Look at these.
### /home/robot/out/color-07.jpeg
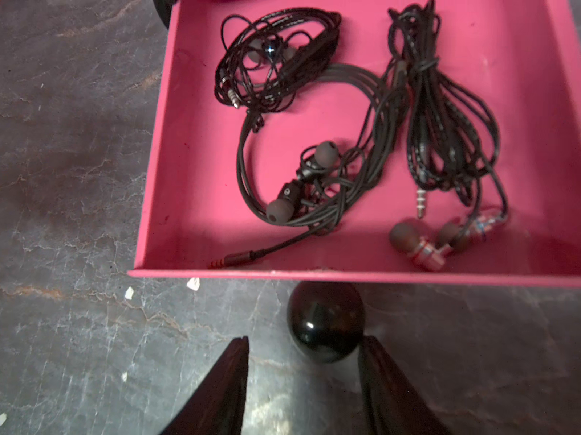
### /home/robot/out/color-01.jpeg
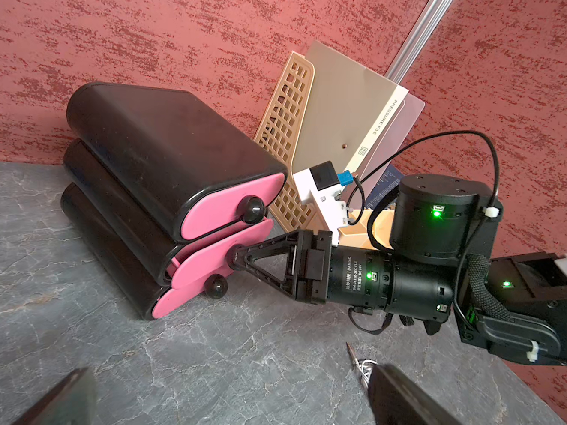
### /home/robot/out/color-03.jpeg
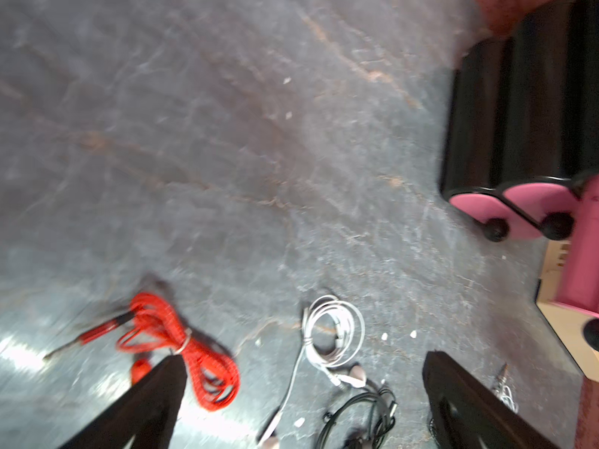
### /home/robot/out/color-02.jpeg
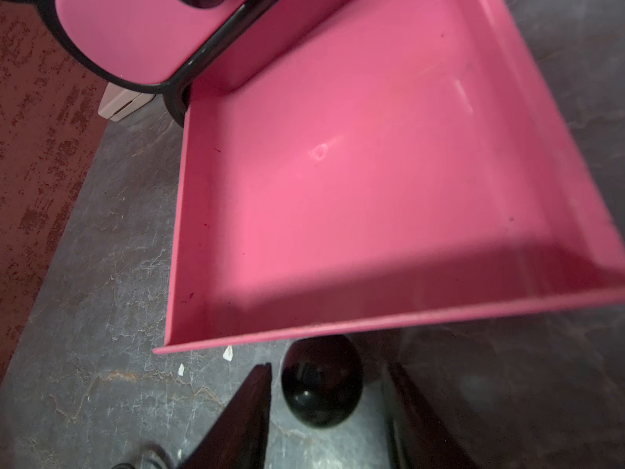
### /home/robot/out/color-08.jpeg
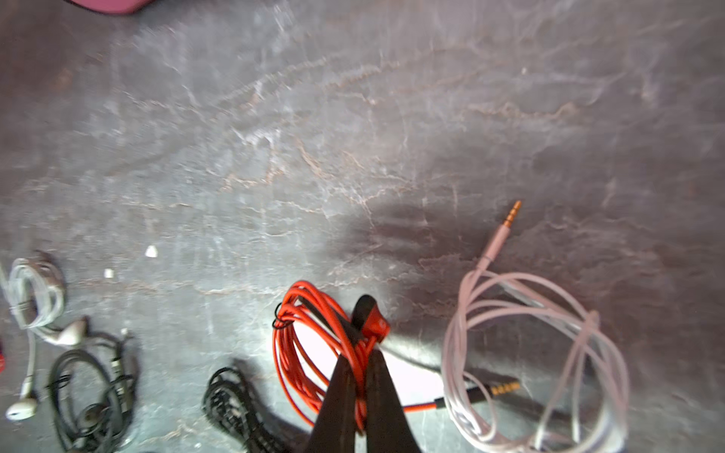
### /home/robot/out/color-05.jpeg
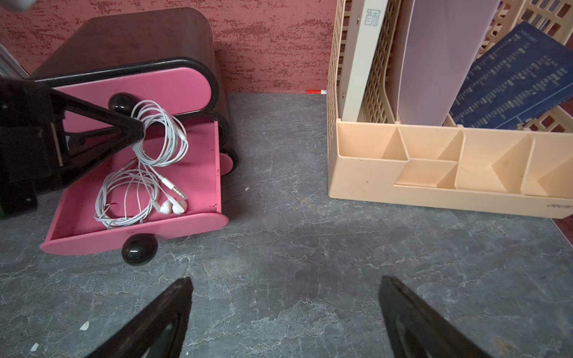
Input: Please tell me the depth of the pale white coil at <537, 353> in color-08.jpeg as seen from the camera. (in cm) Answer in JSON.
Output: {"answer_cm": 11.8}
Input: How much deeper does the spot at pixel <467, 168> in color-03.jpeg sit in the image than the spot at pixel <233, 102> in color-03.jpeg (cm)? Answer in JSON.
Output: {"answer_cm": 9.0}
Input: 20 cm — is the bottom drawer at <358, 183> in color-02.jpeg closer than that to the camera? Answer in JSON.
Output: {"answer": true}
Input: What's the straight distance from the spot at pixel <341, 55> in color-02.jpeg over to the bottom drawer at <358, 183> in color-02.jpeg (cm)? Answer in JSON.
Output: {"answer_cm": 7.6}
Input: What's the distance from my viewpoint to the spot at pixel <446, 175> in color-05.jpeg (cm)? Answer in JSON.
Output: {"answer_cm": 28.4}
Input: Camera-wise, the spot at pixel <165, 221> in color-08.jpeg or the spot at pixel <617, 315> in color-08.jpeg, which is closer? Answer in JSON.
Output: {"answer": "spot at pixel <617, 315> in color-08.jpeg"}
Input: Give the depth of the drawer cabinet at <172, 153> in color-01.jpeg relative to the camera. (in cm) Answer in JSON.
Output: {"answer_cm": 25.9}
